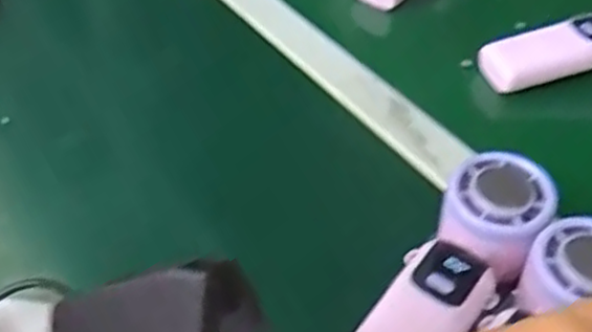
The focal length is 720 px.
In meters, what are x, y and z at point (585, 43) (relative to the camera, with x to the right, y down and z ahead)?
(0.215, -0.092, 0.552)

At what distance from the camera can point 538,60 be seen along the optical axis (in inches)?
21.57

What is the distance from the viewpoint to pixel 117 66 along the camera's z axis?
0.546 metres

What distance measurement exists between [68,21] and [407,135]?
0.972 ft

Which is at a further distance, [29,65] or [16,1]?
[16,1]

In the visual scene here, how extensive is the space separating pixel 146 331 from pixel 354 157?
421 mm

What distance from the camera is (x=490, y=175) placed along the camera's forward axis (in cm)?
40.7

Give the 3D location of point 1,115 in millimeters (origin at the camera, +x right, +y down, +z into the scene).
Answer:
(-211, -36, 502)

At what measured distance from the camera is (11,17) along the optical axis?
59.2 cm

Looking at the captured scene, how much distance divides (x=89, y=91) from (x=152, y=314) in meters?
0.357

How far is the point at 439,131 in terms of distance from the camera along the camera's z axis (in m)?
0.518

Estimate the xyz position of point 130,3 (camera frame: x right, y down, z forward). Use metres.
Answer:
(-0.140, -0.137, 0.596)

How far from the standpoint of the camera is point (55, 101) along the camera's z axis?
51.8 centimetres

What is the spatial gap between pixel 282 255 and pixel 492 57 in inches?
9.33

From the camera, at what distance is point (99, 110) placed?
52.5 centimetres

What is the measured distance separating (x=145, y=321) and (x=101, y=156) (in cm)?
34.4

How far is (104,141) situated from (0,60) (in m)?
0.113

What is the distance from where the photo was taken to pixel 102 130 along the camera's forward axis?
20.69 inches

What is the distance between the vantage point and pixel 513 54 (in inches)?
21.85
